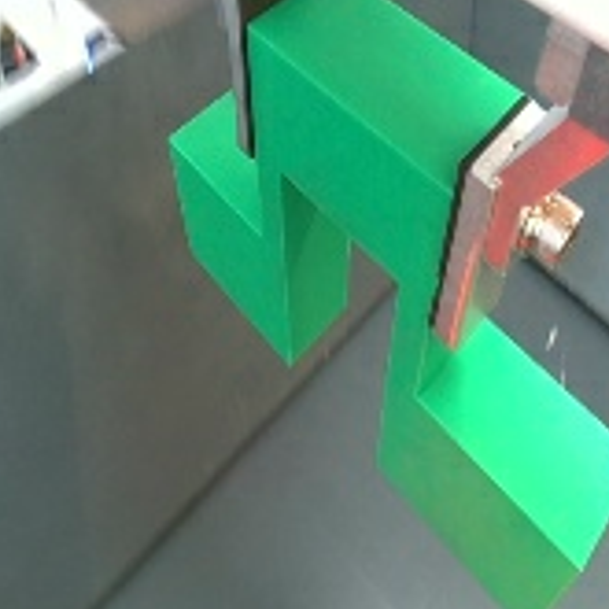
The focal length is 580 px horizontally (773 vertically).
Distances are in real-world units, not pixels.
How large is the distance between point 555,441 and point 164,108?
0.937ft

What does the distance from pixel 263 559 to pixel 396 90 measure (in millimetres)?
289

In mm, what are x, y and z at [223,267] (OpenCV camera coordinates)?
(-33, -11, 237)

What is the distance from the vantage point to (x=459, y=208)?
0.123 metres

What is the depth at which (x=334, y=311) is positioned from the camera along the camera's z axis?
9.16 inches

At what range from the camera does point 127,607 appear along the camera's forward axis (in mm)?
356

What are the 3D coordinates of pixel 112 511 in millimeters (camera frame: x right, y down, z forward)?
(-117, 95, 352)

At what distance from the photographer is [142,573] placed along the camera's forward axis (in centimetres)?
36.6

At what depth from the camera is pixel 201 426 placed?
0.384 m

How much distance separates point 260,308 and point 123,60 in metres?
0.189

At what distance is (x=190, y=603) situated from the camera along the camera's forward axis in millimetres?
358

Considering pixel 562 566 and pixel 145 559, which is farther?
pixel 145 559

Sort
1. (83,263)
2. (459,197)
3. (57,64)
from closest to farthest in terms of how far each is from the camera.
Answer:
(459,197)
(83,263)
(57,64)

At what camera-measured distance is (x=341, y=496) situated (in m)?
0.394

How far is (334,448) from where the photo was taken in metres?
0.411

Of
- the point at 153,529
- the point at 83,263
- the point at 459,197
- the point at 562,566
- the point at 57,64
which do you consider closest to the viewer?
the point at 459,197

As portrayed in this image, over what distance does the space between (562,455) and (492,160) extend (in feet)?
0.255

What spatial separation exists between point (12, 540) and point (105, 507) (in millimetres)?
51

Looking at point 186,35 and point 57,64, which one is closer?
point 186,35

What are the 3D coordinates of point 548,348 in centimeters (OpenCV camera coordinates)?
(19.6, 2.7, 45.8)

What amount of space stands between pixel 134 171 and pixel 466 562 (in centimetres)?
26.2

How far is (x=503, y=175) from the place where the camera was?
110 mm
